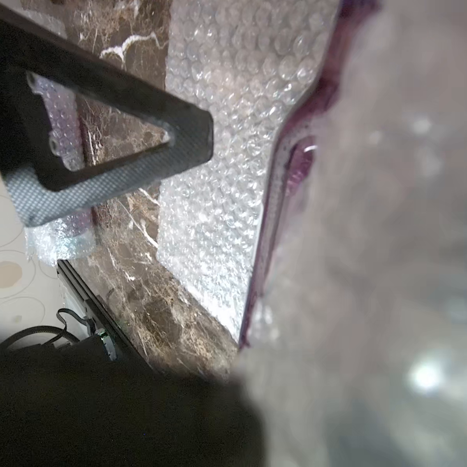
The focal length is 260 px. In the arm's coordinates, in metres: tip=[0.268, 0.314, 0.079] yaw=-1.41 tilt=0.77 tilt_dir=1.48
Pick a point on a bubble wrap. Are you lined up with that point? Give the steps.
Bubble wrap: pixel (246, 49)
Going straight down, the gripper lands at: (325, 305)
Offset right in the image ≈ -0.058 m
Offset up in the image ≈ 0.124 m
Image right, in the arm's axes = (cos(yaw), sin(yaw)) = (cos(-1.41), sin(-1.41)) = (0.160, -0.987)
Image up, in the arm's axes = (-sin(yaw), cos(yaw)) = (0.987, 0.160)
Move = offset right × image right + offset up × image up = -0.058 × (0.160, -0.987) + 0.124 × (0.987, 0.160) = (0.113, 0.077) m
Target = tip + move = (0.268, 0.314) + (0.113, 0.077) = (0.381, 0.391) m
Length of the move = √(0.113² + 0.077²) = 0.137 m
Lined up (within 0.02 m)? 0.137 ≥ 0.02, so no
